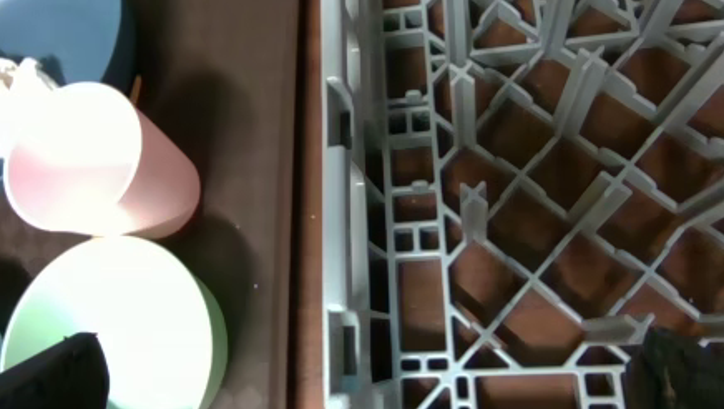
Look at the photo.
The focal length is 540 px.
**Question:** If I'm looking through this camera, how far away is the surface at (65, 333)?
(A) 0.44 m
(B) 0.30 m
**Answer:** B

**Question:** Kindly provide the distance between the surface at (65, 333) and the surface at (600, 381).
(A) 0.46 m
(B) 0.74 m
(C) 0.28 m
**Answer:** C

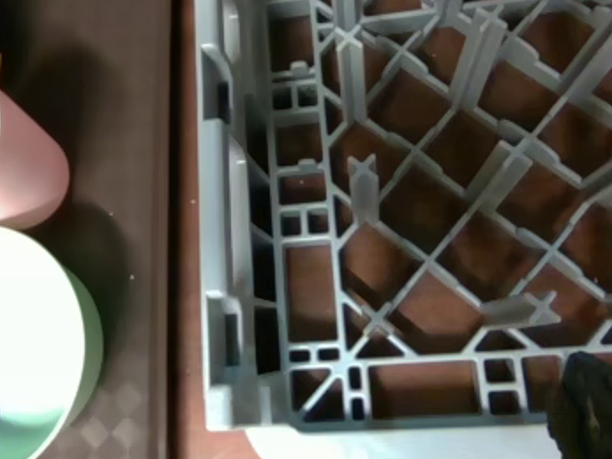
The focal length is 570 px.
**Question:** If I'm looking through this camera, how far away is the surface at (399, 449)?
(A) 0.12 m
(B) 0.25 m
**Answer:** B

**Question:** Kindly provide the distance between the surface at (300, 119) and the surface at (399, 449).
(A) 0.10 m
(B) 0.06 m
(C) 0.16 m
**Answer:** C

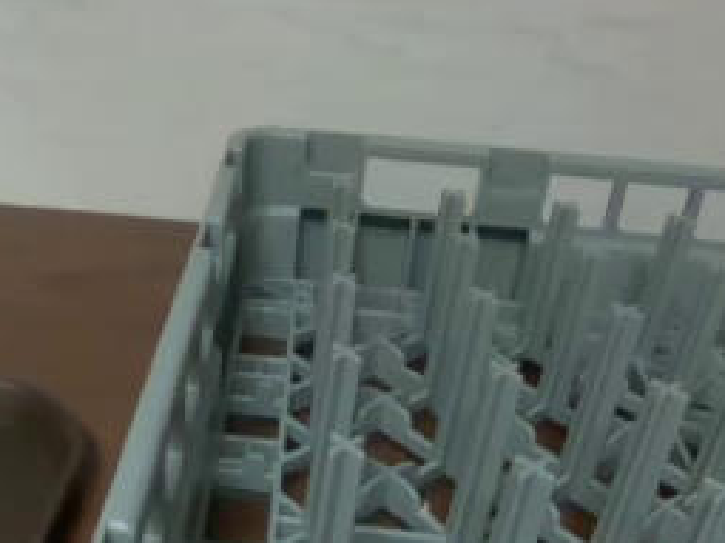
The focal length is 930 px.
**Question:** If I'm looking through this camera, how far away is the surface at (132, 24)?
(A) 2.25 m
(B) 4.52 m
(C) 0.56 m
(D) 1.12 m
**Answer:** C

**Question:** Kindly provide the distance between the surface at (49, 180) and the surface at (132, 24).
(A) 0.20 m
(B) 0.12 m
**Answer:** B

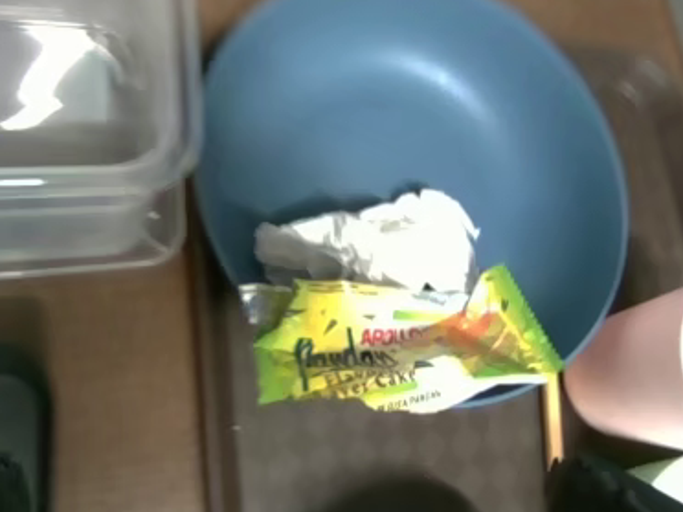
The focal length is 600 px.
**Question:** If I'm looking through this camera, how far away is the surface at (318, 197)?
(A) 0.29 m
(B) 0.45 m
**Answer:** A

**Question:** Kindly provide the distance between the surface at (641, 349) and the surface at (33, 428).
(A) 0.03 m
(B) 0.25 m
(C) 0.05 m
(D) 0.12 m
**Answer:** B

